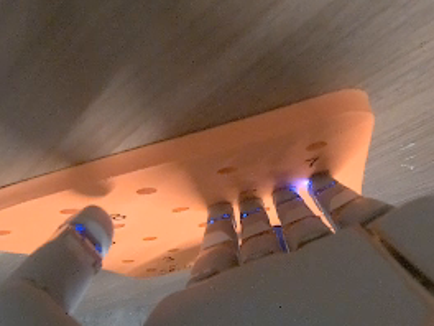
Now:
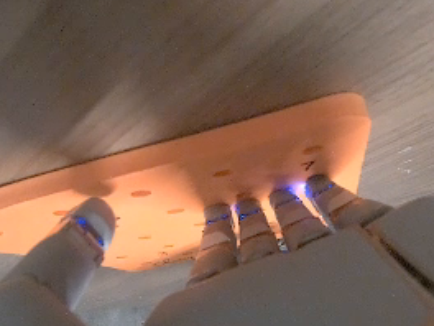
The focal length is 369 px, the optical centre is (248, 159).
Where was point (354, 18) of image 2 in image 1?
[359, 17]
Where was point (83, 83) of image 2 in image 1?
[91, 84]
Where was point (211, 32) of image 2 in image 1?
[218, 32]
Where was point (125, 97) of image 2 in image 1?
[131, 99]
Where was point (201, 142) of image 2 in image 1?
[207, 141]
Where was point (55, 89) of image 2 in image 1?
[64, 91]
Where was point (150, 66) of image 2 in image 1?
[158, 67]
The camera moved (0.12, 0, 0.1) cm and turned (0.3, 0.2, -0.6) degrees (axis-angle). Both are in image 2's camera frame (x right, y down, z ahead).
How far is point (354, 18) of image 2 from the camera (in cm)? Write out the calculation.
In image 1: (359, 17)
Lens distortion: small, but non-square pixels can throw off triangulation
Depth ≈ 6.8 cm
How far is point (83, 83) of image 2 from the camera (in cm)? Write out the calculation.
In image 1: (91, 84)
Lens distortion: small, but non-square pixels can throw off triangulation
Depth ≈ 7.2 cm
